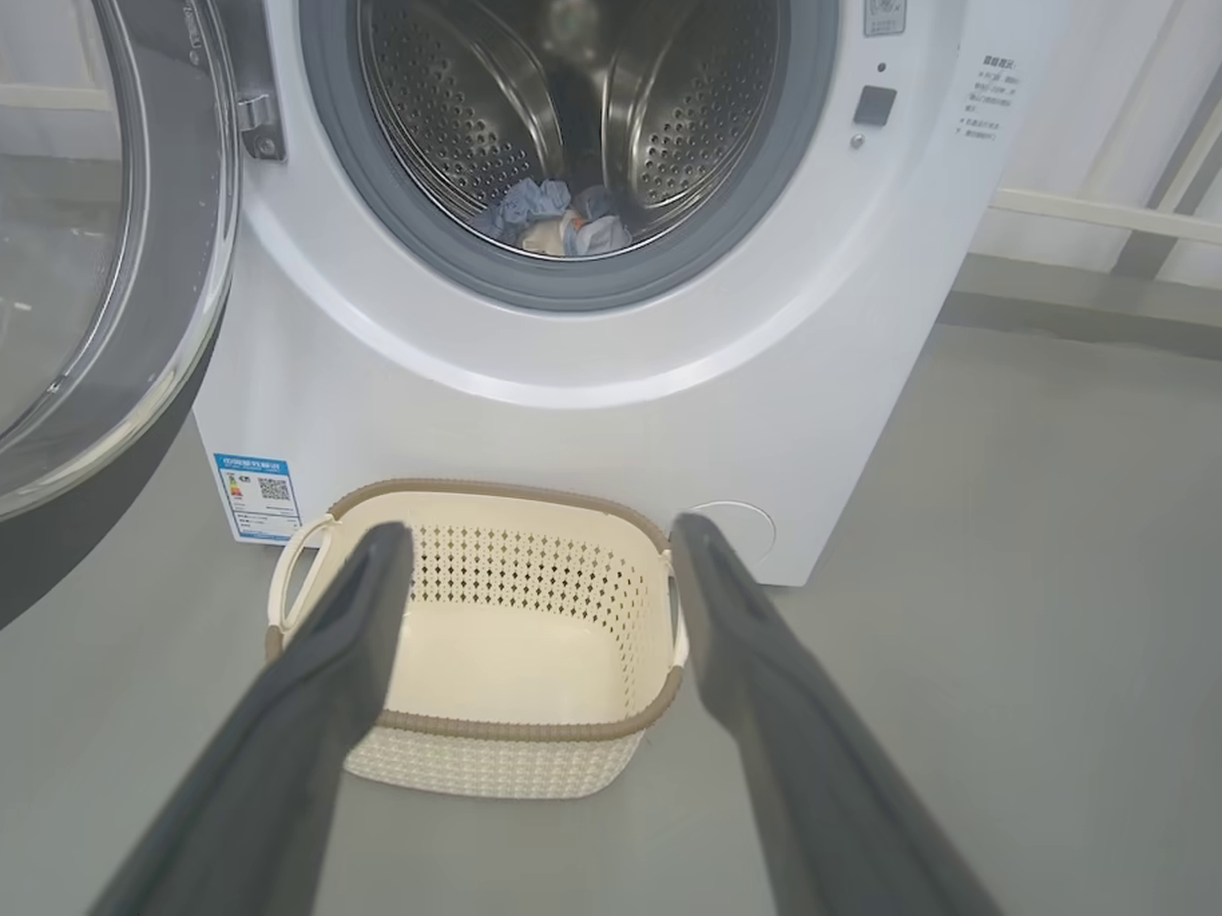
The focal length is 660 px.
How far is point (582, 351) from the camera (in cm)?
51.2
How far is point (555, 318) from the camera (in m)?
0.50
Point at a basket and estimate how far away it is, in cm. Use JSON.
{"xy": [539, 663], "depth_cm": 57.8}
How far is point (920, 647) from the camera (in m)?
0.62
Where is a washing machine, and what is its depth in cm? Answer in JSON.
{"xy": [782, 95], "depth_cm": 40.2}
